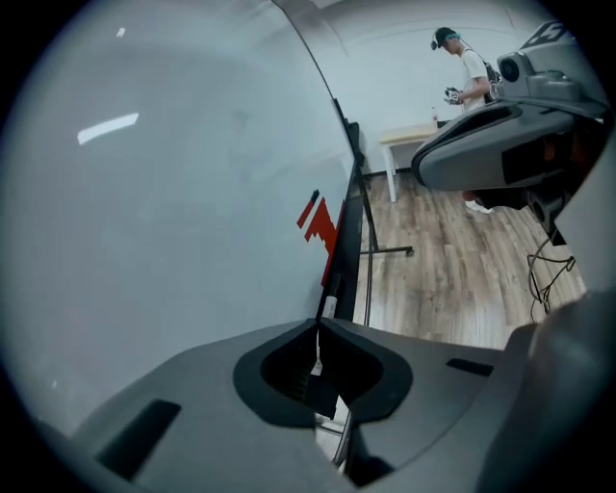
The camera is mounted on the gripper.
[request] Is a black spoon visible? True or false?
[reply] false
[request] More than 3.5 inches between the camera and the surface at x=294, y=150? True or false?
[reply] true
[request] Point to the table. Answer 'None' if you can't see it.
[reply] x=415, y=136
